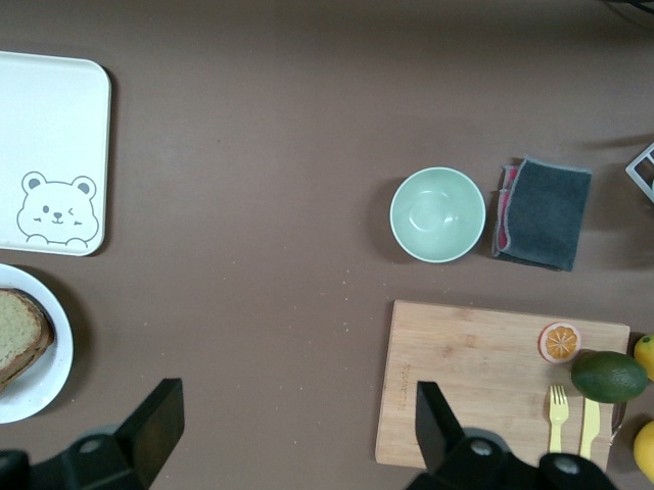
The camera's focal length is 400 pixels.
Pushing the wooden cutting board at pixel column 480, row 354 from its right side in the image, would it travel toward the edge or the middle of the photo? the middle
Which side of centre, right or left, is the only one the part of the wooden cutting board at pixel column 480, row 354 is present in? right
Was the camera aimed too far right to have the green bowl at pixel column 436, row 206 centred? no
